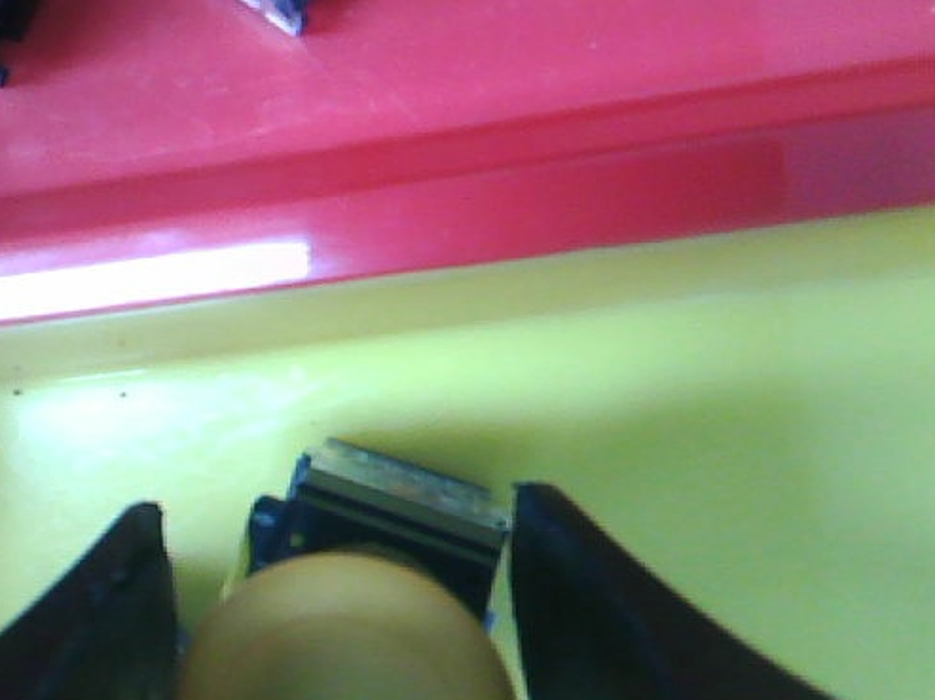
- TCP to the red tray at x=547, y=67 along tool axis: 7 centimetres
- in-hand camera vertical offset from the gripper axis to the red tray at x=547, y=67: 5 centimetres up
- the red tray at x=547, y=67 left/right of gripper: right
